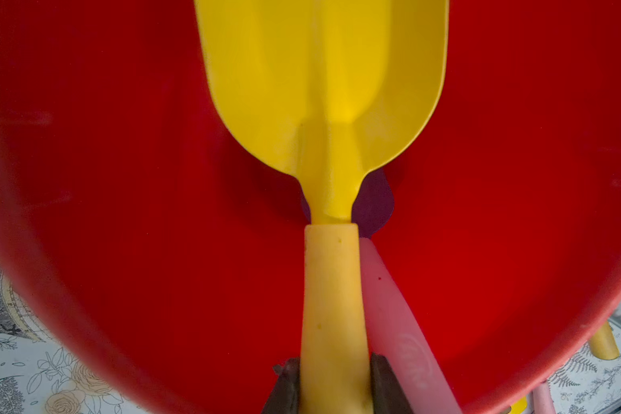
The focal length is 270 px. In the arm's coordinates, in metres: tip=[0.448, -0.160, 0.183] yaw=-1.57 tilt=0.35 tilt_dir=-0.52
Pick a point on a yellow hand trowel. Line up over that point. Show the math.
Yellow hand trowel: pixel (324, 49)
Going straight down, the gripper lands at: (333, 367)
Offset right in the picture ≈ -0.001 m
Offset up in the picture ≈ 0.102 m
Picture right, in the arm's axes = (cos(yaw), sin(yaw)) = (cos(-1.57), sin(-1.57)) = (0.001, -1.000)
Picture up, in the arm's axes = (-sin(yaw), cos(yaw)) = (1.000, 0.001)
Move = offset right × picture right + offset up × picture up = -0.001 × (0.001, -1.000) + 0.102 × (1.000, 0.001) = (0.102, 0.001) m
Goal = tip + move = (0.448, -0.160) + (0.102, 0.001) = (0.550, -0.159) m
Distance to move = √(0.102² + 0.001²) = 0.102 m
Lined up already (within 0.02 m)? 0.102 ≥ 0.02, so no
